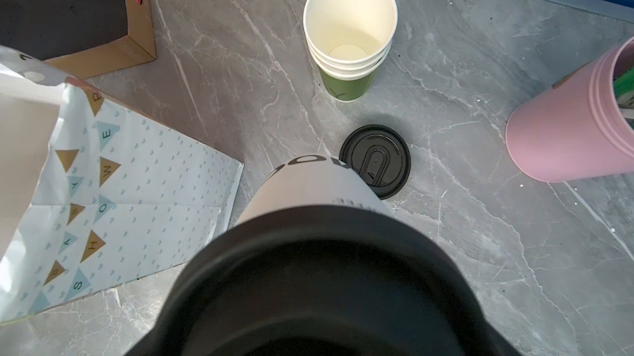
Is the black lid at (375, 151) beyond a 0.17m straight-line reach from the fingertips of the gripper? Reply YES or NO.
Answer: YES
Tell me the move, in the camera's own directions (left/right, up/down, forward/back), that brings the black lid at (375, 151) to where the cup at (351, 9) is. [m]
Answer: 0.035m to the left / 0.133m up / 0.062m back
